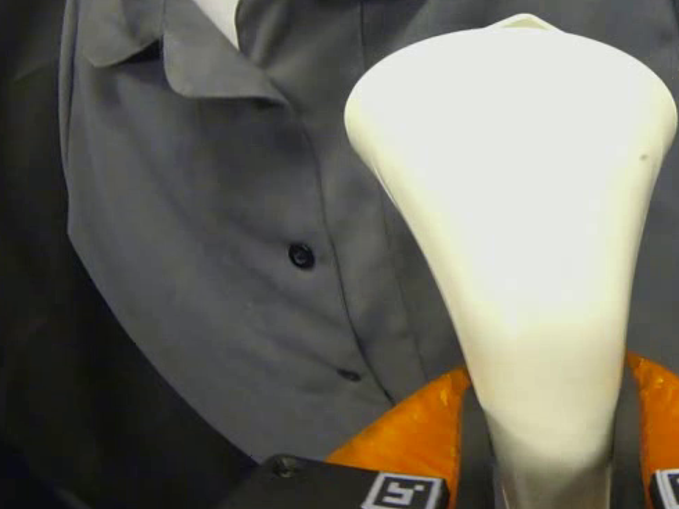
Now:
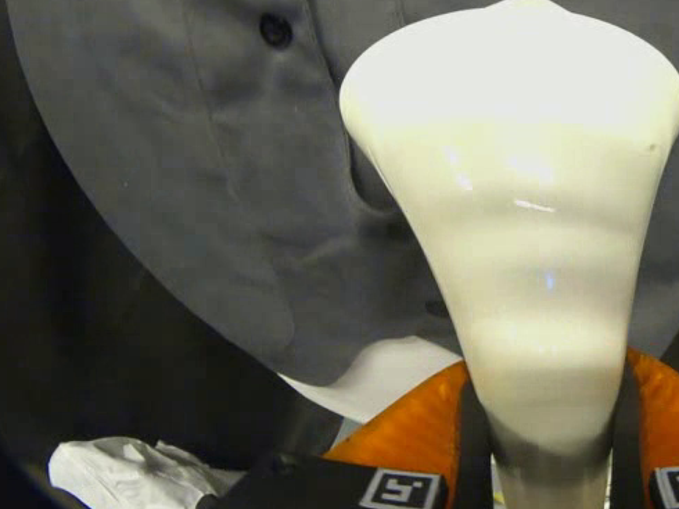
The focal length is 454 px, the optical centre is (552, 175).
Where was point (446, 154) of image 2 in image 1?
moved
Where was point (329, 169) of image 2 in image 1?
hidden
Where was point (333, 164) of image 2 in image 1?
hidden
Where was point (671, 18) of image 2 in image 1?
hidden
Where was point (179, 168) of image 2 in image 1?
[278, 414]
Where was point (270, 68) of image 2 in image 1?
[349, 385]
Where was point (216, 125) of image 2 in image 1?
[310, 401]
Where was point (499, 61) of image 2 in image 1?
moved
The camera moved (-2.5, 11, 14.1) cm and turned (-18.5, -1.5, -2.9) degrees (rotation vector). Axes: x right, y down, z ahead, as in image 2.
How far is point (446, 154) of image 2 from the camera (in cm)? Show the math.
Same point in image 1: it moved, so can't triangulate
Depth ≈ 11.1 cm
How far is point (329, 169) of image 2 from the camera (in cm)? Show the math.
Same point in image 1: hidden, so can't triangulate
Depth ≈ 17.6 cm
